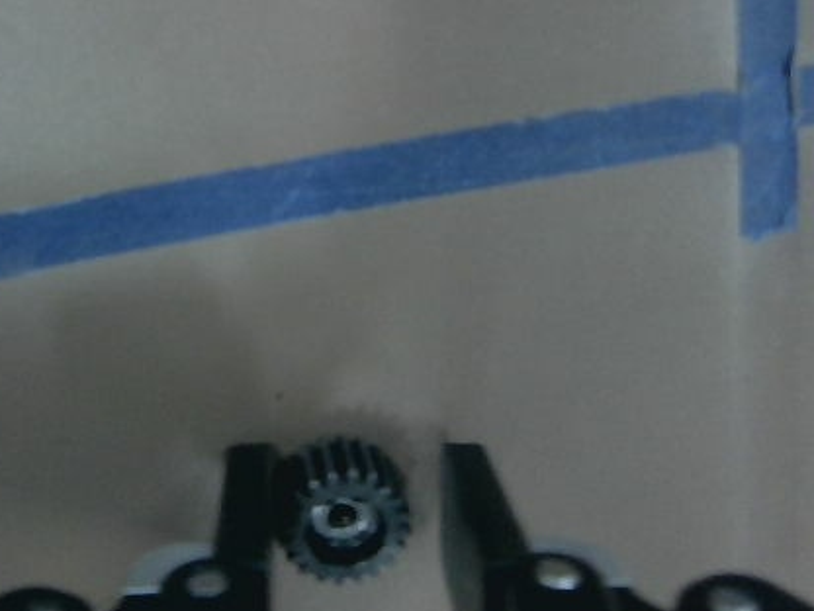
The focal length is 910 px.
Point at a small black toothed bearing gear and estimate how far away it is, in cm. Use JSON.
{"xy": [343, 512], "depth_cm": 15.5}
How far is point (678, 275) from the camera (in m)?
0.152
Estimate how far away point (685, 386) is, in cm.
15.8
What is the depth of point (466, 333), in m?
0.151
